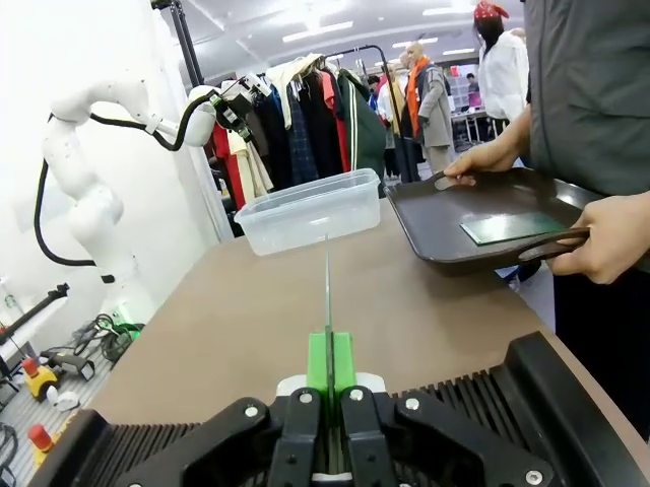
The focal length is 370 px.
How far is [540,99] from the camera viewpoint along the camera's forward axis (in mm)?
448

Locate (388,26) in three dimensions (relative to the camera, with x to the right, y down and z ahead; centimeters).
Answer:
(107.8, -386.0, 541.6)

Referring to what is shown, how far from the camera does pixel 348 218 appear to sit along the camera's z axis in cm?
77.4

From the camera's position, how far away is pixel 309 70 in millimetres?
1897

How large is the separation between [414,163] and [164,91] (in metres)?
2.651

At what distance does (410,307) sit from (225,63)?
565.5 centimetres

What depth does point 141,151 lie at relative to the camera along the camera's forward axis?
1792mm

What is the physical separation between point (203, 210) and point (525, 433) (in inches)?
80.92

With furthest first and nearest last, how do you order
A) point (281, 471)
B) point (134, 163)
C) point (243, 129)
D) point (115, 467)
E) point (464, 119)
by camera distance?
1. point (464, 119)
2. point (134, 163)
3. point (243, 129)
4. point (115, 467)
5. point (281, 471)

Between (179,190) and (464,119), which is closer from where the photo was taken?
(179,190)

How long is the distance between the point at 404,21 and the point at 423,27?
613mm

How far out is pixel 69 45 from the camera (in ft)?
5.133

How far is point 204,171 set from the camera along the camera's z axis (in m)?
2.202

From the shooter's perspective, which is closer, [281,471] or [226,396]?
[281,471]

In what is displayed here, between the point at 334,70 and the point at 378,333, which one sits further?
the point at 334,70

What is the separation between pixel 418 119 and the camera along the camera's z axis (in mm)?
3235

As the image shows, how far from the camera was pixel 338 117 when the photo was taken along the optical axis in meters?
1.856

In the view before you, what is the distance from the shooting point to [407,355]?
0.366m

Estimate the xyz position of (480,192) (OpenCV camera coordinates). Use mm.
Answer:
(276, -106, 608)

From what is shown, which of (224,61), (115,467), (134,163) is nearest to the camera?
(115,467)

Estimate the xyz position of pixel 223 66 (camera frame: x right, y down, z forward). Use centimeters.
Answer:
(-159.4, -291.4, 511.3)

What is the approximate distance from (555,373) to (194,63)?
2408 millimetres

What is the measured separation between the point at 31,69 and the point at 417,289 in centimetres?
260.2
